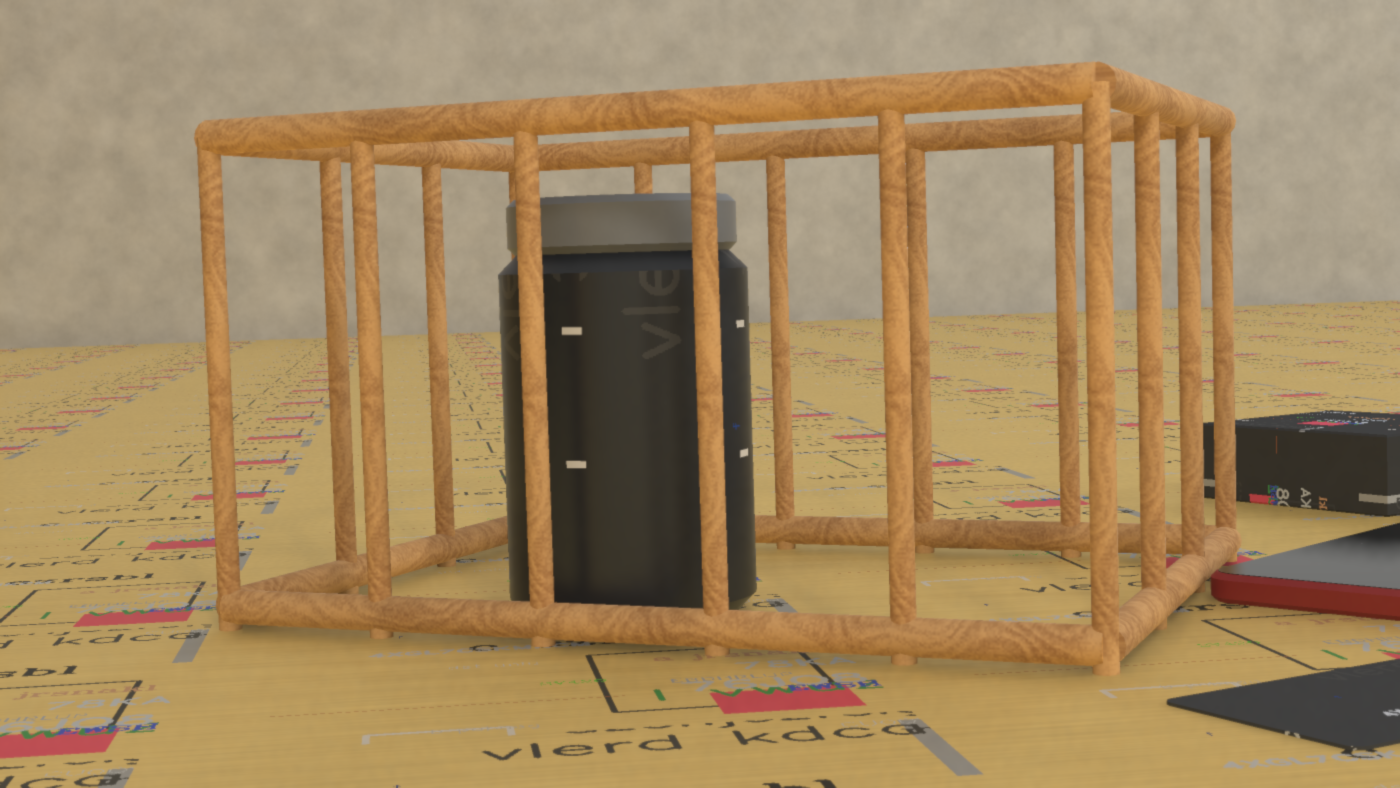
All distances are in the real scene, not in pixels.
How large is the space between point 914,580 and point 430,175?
9.84 inches

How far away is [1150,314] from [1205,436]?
285mm

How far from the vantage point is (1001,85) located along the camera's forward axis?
468mm

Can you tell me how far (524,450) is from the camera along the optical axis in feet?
1.798

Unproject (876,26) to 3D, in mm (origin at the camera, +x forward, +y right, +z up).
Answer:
(3126, 267, 556)

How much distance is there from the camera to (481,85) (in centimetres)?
304.8

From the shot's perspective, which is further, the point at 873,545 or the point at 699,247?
the point at 873,545

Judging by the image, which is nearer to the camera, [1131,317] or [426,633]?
[426,633]

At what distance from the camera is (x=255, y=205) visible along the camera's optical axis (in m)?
3.012

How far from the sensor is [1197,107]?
56.1 centimetres

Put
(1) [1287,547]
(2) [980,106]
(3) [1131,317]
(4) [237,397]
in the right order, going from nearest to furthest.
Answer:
(2) [980,106], (1) [1287,547], (4) [237,397], (3) [1131,317]

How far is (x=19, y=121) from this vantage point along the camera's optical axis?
295.9 cm

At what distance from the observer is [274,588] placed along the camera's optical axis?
579 millimetres

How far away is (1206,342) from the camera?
80.99 inches

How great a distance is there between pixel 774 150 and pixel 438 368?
0.131 meters

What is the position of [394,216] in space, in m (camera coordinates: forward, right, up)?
(3.042, -0.450, 0.261)

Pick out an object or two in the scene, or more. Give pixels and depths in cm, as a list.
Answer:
- jar [628,402]: 53.4 cm

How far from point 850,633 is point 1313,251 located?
114.94 inches
